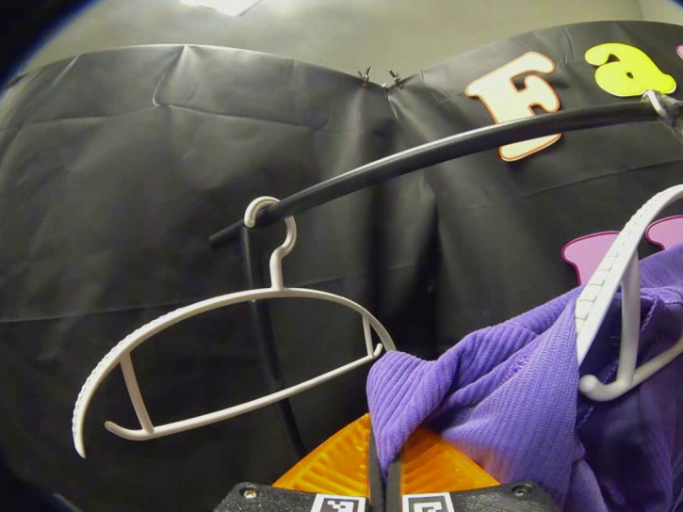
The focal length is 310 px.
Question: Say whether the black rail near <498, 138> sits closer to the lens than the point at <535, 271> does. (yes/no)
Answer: Yes

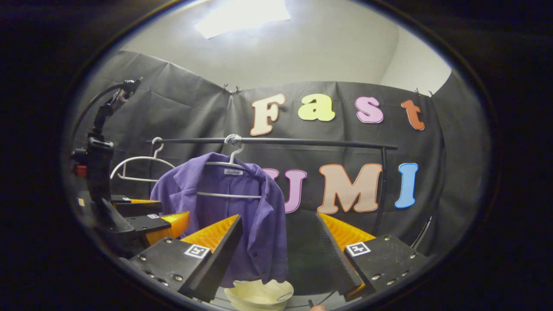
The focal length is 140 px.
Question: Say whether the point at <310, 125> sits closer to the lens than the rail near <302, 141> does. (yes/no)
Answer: No

